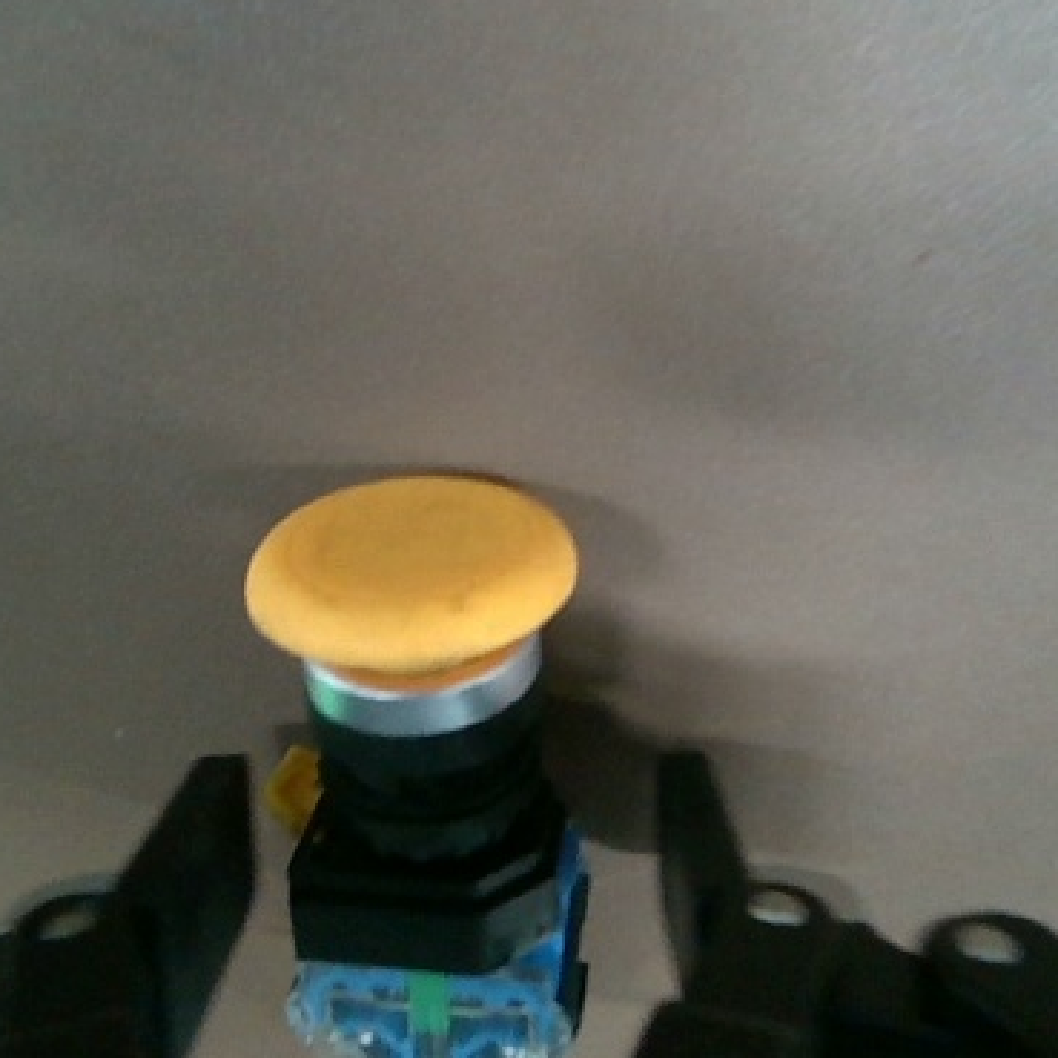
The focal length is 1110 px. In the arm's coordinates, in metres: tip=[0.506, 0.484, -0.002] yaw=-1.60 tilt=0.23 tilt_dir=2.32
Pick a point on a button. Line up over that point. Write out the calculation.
Button: pixel (420, 807)
Spot straight below the gripper: (452, 801)
Offset right in the picture ≈ 0.003 m
Offset up in the picture ≈ 0.022 m
Picture right, in the arm's axes = (cos(yaw), sin(yaw)) = (cos(-1.60), sin(-1.60)) = (-0.029, -1.000)
Picture up, in the arm's axes = (-sin(yaw), cos(yaw)) = (1.000, -0.029)
Move = offset right × picture right + offset up × picture up = 0.003 × (-0.029, -1.000) + 0.022 × (1.000, -0.029) = (0.022, -0.004) m
New position = tip + move = (0.506, 0.484) + (0.022, -0.004) = (0.528, 0.480) m
Length of the move = √(0.022² + (-0.004)²) = 0.022 m
Already lined up (within 0.02 m)? 0.022 ≥ 0.02, so no
